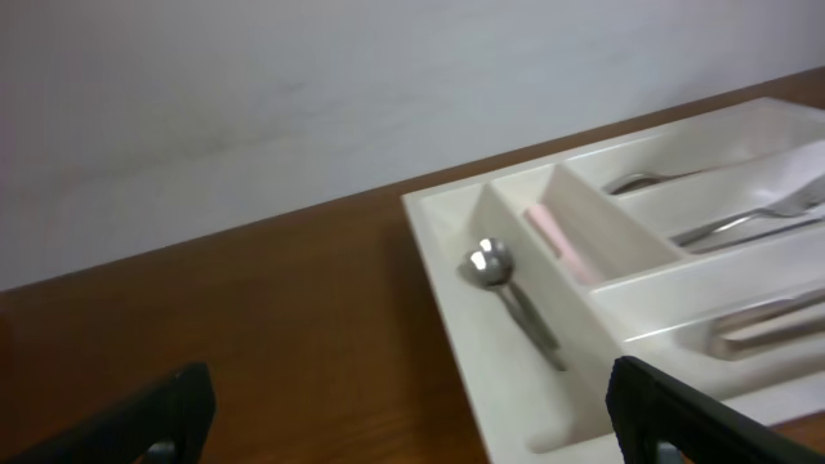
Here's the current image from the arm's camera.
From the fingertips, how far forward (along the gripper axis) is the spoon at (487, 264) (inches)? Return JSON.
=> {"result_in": 10.2}
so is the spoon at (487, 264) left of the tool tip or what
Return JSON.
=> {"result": false}
